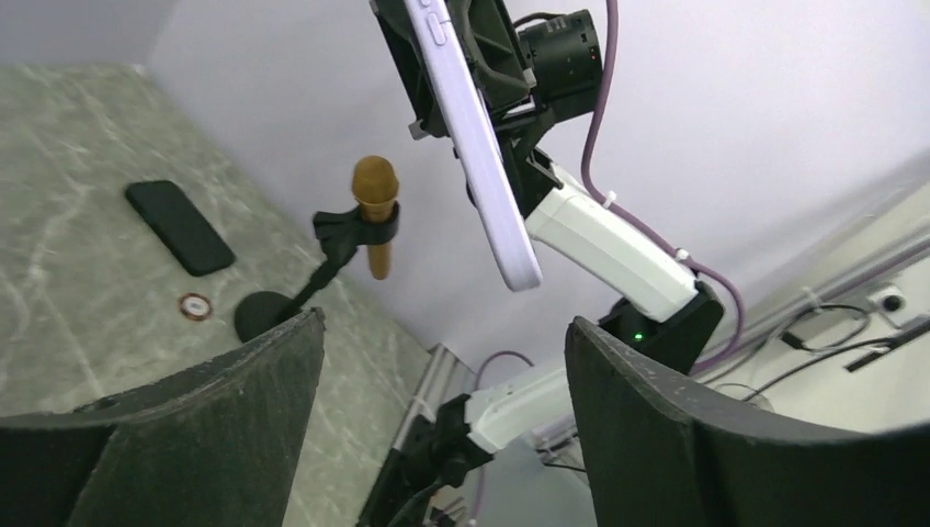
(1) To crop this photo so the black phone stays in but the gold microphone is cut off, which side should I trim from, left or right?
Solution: right
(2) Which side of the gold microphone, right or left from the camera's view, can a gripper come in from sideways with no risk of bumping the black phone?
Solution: right
